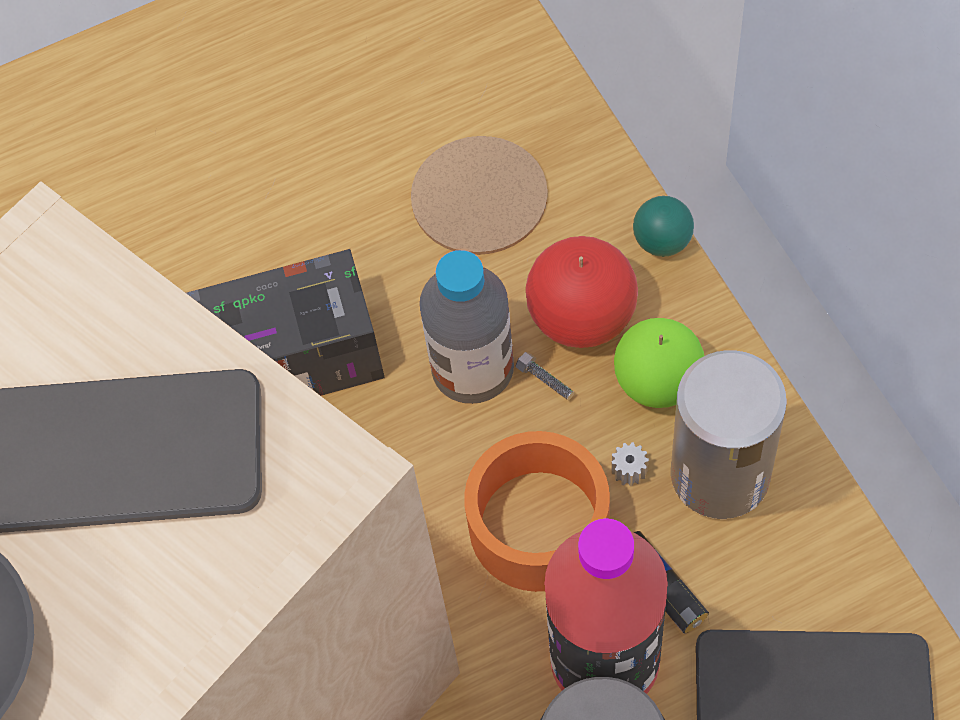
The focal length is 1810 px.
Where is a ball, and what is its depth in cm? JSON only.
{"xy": [663, 226], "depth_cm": 124.9}
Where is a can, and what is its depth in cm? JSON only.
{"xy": [726, 433], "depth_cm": 108.5}
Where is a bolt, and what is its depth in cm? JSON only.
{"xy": [543, 375], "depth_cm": 123.6}
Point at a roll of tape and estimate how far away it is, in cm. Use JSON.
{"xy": [515, 464], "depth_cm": 119.4}
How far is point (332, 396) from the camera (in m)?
1.248
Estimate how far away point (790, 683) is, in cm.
112.9
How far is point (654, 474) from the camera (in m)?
1.208
